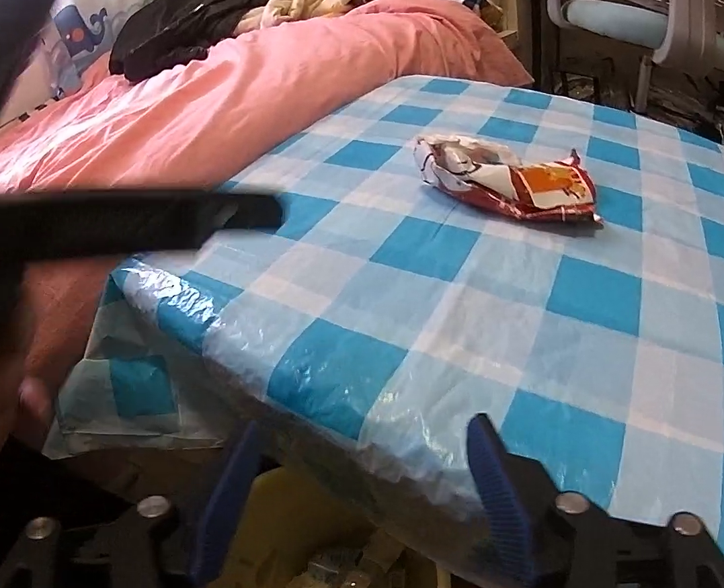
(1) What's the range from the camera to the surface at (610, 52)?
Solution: The z-distance from the camera to the surface at (610, 52) is 129.3 cm.
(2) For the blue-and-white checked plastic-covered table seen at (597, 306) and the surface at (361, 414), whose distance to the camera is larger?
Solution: Comparing the surface at (361, 414) and the blue-and-white checked plastic-covered table seen at (597, 306), the more distant object is the blue-and-white checked plastic-covered table seen at (597, 306).
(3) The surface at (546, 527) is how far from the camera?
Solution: From the look of it, the surface at (546, 527) is 6.3 cm from the camera.
